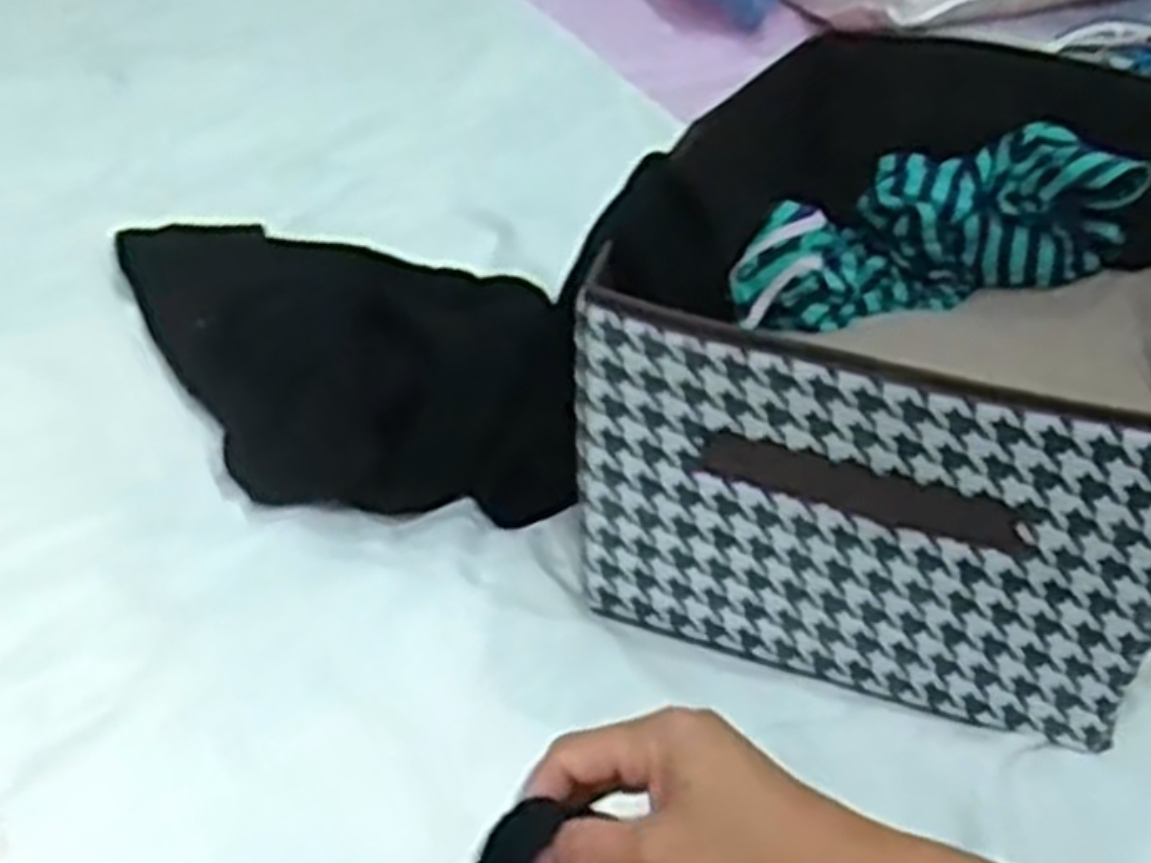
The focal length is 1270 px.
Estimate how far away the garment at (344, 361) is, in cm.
80.5
